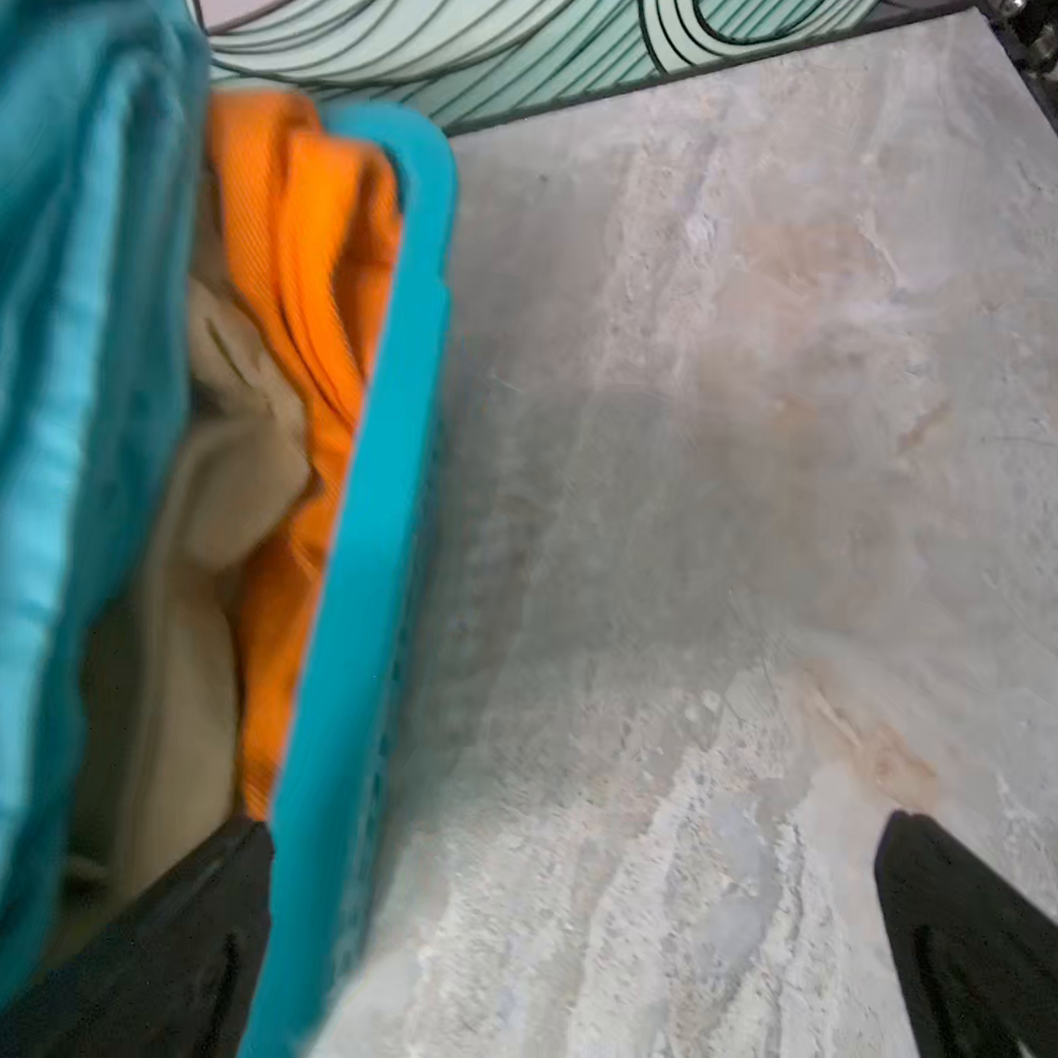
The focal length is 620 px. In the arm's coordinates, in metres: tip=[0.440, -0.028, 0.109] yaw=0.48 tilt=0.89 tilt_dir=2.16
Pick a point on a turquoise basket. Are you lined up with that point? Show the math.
Turquoise basket: pixel (357, 666)
Where the gripper would land, going straight down: (603, 827)
Error right in the picture ~ -0.039 m
Error up in the picture ~ 0.028 m
Picture right, in the arm's axes = (cos(yaw), sin(yaw)) = (cos(0.48), sin(0.48)) = (0.887, 0.462)
Picture up, in the arm's axes = (-sin(yaw), cos(yaw)) = (-0.462, 0.887)
Move = error right * picture right + error up * picture up = -0.039 * (0.887, 0.462) + 0.028 * (-0.462, 0.887) = (-0.048, 0.007) m
Target = tip + move = (0.440, -0.028) + (-0.048, 0.007) = (0.392, -0.021) m
Length of the move = sqrt((-0.048)**2 + 0.007**2) = 0.049 m
Lined up (within 0.02 m)? 0.049 >= 0.02, so no
